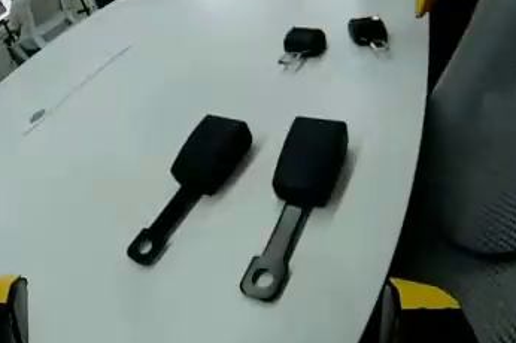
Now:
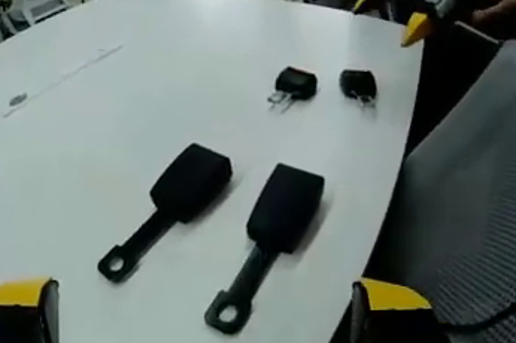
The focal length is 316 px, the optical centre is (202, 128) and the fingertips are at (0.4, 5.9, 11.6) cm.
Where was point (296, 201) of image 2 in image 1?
[320, 151]
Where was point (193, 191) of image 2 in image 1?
[214, 161]
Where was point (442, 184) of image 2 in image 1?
[471, 111]
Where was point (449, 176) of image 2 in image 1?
[477, 101]
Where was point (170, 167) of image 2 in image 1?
[188, 142]
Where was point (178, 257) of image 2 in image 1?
[207, 230]
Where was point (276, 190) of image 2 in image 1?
[298, 143]
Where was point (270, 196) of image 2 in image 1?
[292, 150]
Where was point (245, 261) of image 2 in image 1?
[276, 223]
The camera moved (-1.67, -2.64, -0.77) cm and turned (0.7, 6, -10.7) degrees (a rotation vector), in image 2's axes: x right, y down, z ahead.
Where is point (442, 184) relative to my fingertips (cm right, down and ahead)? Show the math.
Match in image 1: (471, 111)
Lens distortion: too large to triangulate
Depth ≈ 22.7 cm
Right of the camera ≈ 22.1 cm
Down from the camera ≈ 5.1 cm
Offset = (right, down, depth) − fingertips = (22.1, 5.1, 22.7) − (0.4, 5.9, 11.6) = (21.7, -0.8, 11.1) cm
Between the fingers? no
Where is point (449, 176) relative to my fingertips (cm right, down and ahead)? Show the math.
Match in image 1: (477, 101)
Lens distortion: too large to triangulate
Depth ≈ 21.9 cm
Right of the camera ≈ 22.3 cm
Down from the camera ≈ 4.3 cm
Offset = (right, down, depth) − fingertips = (22.3, 4.3, 21.9) − (0.4, 5.9, 11.6) = (21.9, -1.6, 10.3) cm
Between the fingers? no
